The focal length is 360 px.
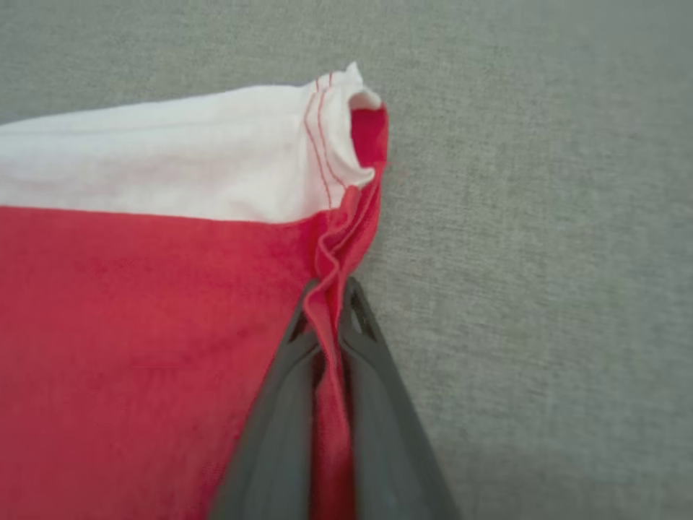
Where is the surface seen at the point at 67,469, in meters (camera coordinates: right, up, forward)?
(-0.071, -0.053, 0.083)

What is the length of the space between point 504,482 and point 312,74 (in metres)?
0.15

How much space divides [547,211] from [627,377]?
0.172 ft

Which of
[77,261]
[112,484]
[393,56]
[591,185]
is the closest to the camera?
[112,484]

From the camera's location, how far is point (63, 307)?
9.8 cm

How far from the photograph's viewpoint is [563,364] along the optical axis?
0.338 ft

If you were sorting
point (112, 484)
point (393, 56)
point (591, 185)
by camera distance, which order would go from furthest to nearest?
1. point (393, 56)
2. point (591, 185)
3. point (112, 484)

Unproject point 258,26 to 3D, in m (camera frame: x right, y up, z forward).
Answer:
(-0.038, 0.102, 0.151)

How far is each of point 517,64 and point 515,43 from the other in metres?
0.01

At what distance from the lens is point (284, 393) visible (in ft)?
0.21

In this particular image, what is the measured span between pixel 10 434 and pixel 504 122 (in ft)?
0.59

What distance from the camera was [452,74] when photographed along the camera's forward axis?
141 millimetres

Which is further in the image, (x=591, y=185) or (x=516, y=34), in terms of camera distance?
(x=516, y=34)

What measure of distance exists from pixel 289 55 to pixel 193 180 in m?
0.07

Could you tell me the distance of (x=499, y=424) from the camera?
0.10 meters

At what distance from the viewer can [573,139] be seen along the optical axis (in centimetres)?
13.1

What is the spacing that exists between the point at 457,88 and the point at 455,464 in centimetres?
12.6

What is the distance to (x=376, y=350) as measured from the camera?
0.08 metres

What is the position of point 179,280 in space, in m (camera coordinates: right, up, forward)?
(-0.050, -0.006, 0.103)

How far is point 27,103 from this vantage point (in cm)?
12.8

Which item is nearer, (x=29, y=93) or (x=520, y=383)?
(x=520, y=383)

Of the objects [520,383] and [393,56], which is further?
[393,56]

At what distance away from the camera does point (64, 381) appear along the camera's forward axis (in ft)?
0.30
